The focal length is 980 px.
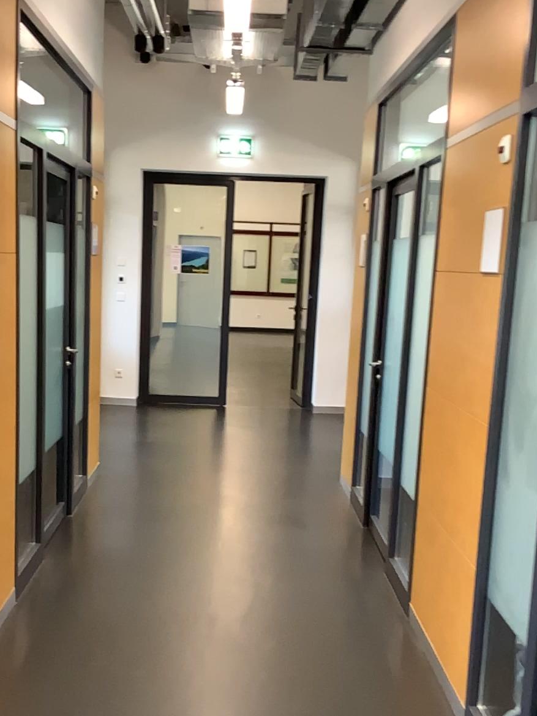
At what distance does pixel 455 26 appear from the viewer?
150 inches

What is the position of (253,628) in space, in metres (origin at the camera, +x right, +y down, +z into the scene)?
(-0.06, 1.16, 4.12)

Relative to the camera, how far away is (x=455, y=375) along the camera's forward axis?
3.69 m

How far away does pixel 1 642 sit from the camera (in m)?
3.81

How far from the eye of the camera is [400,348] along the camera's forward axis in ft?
16.2

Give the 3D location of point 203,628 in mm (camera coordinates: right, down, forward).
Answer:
(-277, 1154, 4089)

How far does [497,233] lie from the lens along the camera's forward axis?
3500mm

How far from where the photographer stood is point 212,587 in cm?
459

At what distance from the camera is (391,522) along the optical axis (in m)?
4.97

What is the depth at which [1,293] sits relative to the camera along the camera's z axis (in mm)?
3748

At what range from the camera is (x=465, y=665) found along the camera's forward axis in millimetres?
3405
